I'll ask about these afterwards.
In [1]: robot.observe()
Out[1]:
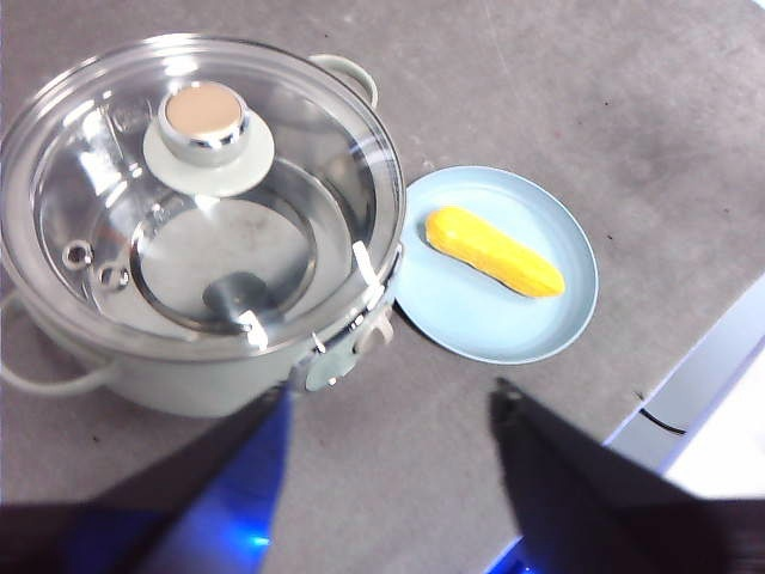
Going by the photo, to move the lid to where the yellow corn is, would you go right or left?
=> right
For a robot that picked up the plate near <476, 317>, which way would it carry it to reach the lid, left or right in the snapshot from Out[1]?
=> left
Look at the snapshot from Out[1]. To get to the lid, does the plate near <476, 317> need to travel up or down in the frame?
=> up
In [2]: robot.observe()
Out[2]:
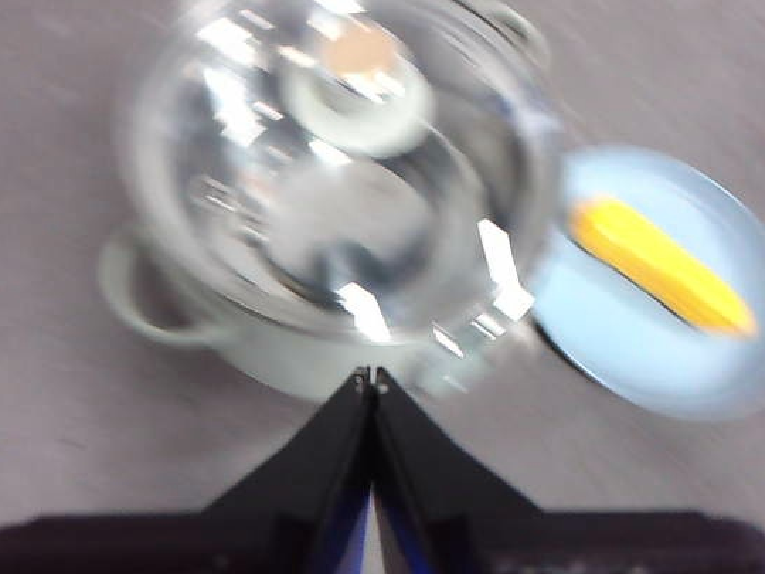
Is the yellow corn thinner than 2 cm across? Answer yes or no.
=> no
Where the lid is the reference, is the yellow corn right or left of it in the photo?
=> right
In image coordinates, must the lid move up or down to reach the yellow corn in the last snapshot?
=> down
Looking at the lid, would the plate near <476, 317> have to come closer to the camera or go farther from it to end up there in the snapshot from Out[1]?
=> closer
